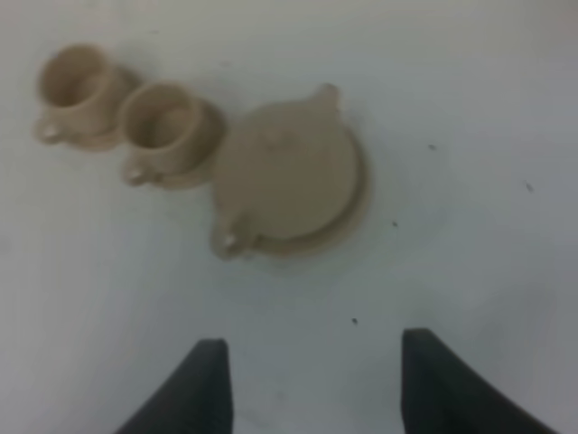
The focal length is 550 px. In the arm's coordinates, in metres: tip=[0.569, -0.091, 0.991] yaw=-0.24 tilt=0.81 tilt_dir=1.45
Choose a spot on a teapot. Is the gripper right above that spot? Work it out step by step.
Teapot: at (289, 171)
Where the gripper would land: (329, 418)
Gap right in the picture ≈ -0.017 m
Gap up in the picture ≈ 0.132 m
Picture right, in the arm's axes = (cos(yaw), sin(yaw)) = (cos(-0.24), sin(-0.24)) = (0.971, -0.238)
Picture up, in the arm's axes = (-sin(yaw), cos(yaw)) = (0.238, 0.971)
Move = gap right × picture right + gap up × picture up = -0.017 × (0.971, -0.238) + 0.132 × (0.238, 0.971) = (0.015, 0.132) m
New position = tip + move = (0.569, -0.091) + (0.015, 0.132) = (0.584, 0.041) m
Distance to move = √(0.015² + 0.132²) = 0.133 m
Lined up (within 0.02 m)? 0.133 ≥ 0.02, so no
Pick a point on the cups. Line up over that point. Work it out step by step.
Cups: at (77, 80)
Where the gripper would land: (329, 418)
Gap right in the picture ≈ -0.177 m
Gap up in the picture ≈ 0.234 m
Picture right, in the arm's axes = (cos(yaw), sin(yaw)) = (cos(-0.24), sin(-0.24)) = (0.971, -0.238)
Picture up, in the arm's axes = (-sin(yaw), cos(yaw)) = (0.238, 0.971)
Move = gap right × picture right + gap up × picture up = -0.177 × (0.971, -0.238) + 0.234 × (0.238, 0.971) = (-0.116, 0.269) m
New position = tip + move = (0.569, -0.091) + (-0.116, 0.269) = (0.453, 0.178) m
Distance to move = √((-0.116)² + 0.269²) = 0.293 m
Lined up before moving (within 0.02 m)? 0.293 ≥ 0.02, so no
